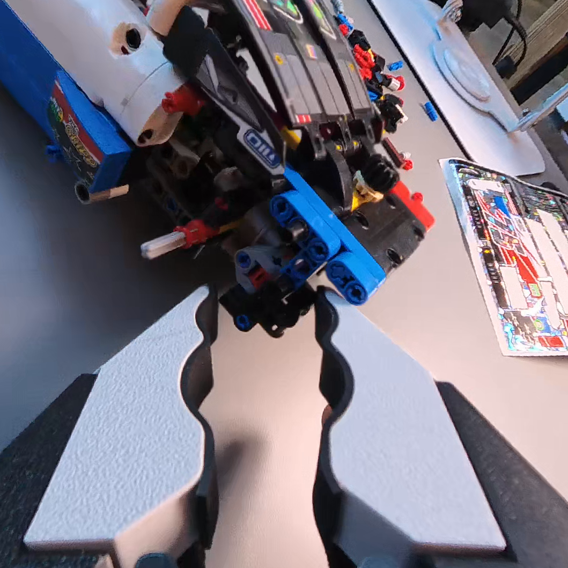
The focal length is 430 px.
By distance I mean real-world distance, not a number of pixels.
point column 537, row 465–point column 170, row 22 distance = 27.2 cm
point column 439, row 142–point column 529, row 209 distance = 8.9 cm
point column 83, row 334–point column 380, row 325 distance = 14.3 cm
